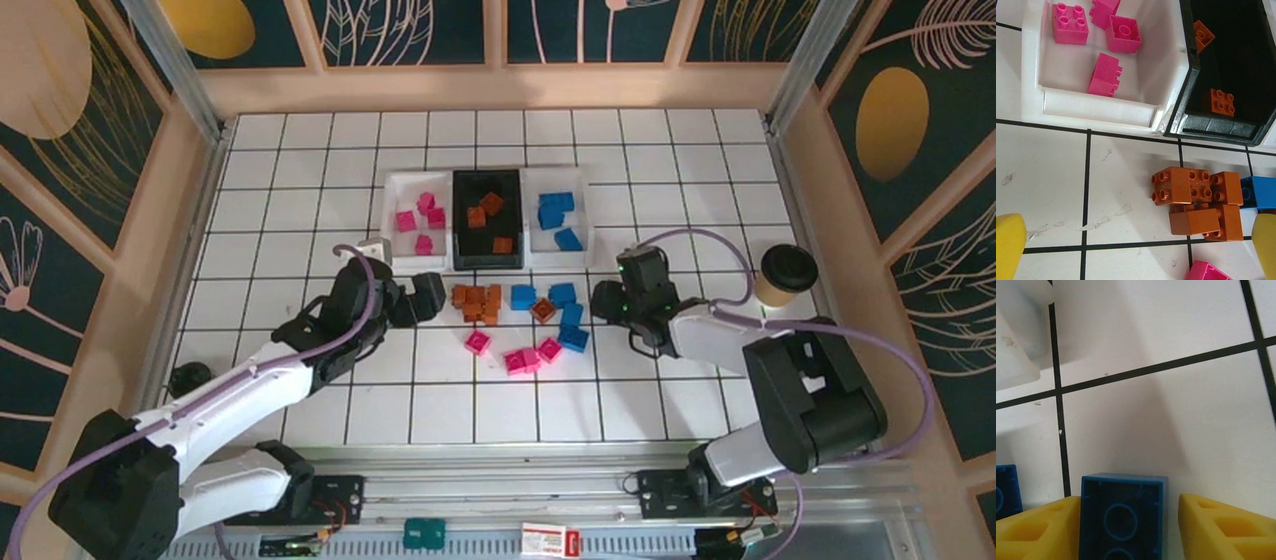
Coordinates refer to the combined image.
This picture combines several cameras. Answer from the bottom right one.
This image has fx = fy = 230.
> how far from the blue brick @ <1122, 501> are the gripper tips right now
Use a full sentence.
From the end effector fingertips to the blue brick @ <1122, 501> it is 0.006 m.
